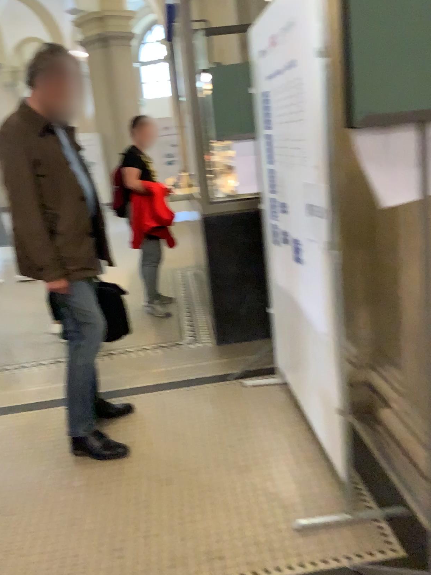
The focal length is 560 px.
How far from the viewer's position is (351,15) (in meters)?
1.10

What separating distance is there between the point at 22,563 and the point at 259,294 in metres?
2.31

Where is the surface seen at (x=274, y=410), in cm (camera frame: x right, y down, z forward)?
(32, 66, 301)

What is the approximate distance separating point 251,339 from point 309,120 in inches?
90.4

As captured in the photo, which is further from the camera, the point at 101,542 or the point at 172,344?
the point at 172,344

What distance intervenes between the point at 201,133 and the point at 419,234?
221 cm

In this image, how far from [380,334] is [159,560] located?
1.42 metres

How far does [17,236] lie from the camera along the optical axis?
2.55 m

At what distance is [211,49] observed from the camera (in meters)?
3.23

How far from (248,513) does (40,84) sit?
2.07 m

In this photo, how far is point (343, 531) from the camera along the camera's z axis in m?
2.05

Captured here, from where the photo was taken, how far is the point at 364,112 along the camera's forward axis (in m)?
1.17

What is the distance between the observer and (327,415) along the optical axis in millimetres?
2346

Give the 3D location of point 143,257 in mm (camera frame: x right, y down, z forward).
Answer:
(-626, -258, 4844)

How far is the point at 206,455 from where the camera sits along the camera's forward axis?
2634 millimetres

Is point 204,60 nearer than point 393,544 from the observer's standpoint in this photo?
No

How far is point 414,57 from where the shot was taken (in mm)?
1230

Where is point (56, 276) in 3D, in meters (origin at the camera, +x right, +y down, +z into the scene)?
(-0.76, -0.05, 2.66)

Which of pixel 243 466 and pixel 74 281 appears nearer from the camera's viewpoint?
pixel 243 466

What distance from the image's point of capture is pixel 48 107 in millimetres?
2560

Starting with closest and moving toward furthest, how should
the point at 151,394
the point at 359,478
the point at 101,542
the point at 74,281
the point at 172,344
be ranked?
the point at 101,542 → the point at 359,478 → the point at 74,281 → the point at 151,394 → the point at 172,344

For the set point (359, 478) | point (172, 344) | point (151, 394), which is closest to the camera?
point (359, 478)

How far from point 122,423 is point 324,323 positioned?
1397 millimetres
